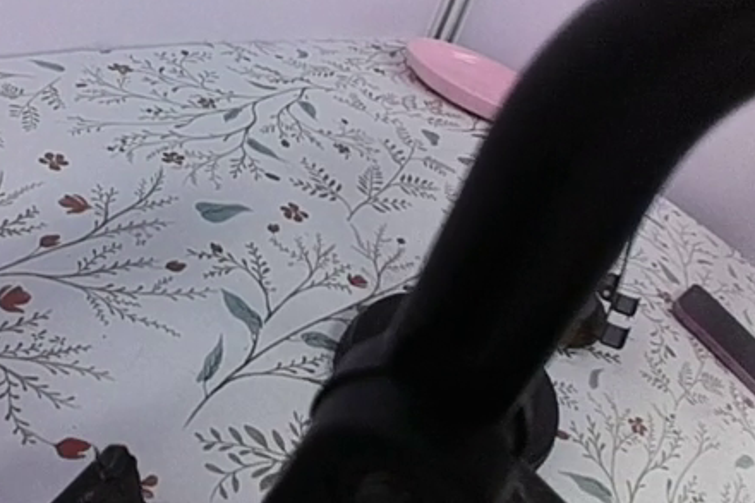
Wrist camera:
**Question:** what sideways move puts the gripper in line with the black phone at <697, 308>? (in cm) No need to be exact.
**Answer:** Probably 31 cm right.

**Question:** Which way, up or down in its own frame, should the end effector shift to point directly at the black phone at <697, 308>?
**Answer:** Go down.

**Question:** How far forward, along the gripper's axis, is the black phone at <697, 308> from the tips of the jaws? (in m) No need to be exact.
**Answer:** Around 0.24 m forward.

